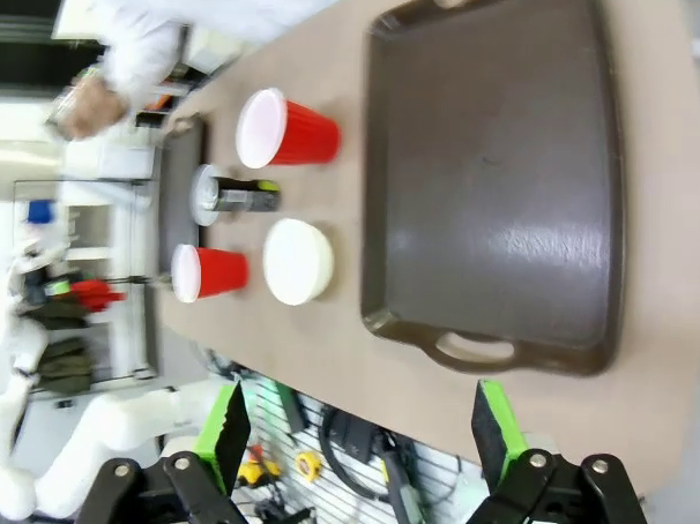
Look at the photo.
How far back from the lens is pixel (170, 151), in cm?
The camera is separated from pixel (170, 151) by 100.4 centimetres.
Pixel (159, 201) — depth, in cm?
From the lens, pixel (159, 201) is about 105.3 centimetres away.
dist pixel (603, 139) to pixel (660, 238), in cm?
The segment joining pixel (603, 139) and pixel (660, 238) has a length of 9.5 centimetres.
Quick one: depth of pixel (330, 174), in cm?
Pixel (330, 174) appears at a camera distance of 55.4 centimetres.
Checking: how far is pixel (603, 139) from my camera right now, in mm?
From the lens, pixel (603, 139) is about 298 millimetres away.
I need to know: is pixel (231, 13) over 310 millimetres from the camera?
yes
